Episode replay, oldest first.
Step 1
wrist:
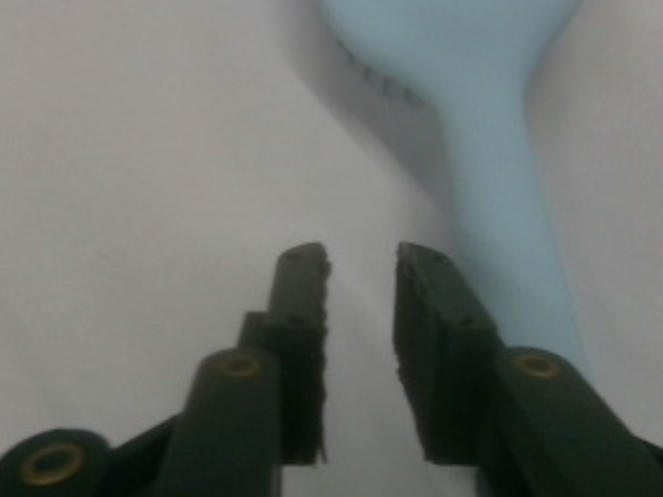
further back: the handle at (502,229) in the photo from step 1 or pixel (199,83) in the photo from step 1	pixel (199,83) in the photo from step 1
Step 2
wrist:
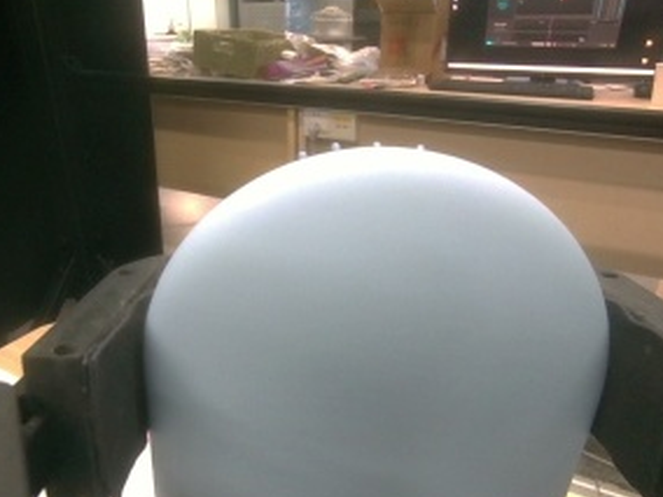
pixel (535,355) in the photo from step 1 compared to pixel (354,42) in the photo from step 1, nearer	pixel (535,355) in the photo from step 1
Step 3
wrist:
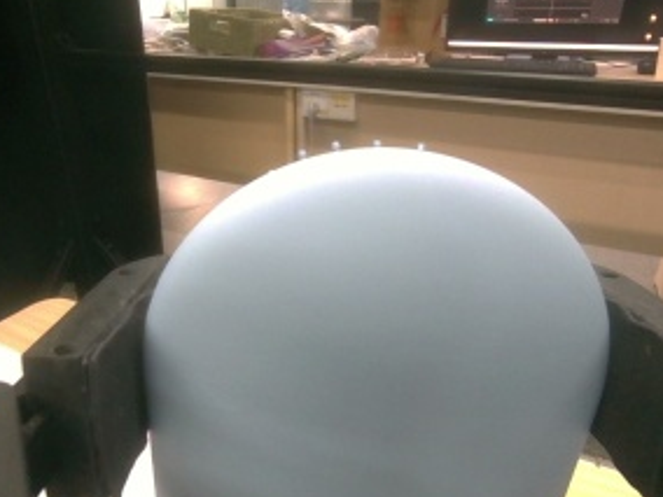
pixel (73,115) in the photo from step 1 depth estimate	7 inches
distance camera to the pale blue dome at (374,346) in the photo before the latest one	3 inches
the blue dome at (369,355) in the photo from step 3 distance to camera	3 inches
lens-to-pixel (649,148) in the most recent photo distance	50 inches
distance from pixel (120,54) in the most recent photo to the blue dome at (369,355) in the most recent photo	50 inches
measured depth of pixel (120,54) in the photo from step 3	45 inches
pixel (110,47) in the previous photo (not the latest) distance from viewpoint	46 inches
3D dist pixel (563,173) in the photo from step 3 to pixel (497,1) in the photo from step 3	22 inches
